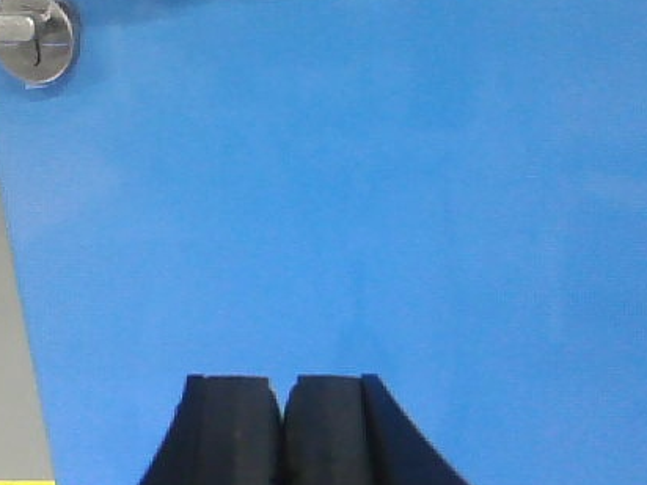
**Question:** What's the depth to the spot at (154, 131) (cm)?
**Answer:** approximately 44.6 cm

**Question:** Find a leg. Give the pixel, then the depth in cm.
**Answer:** not in view

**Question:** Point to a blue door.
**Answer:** (438, 143)

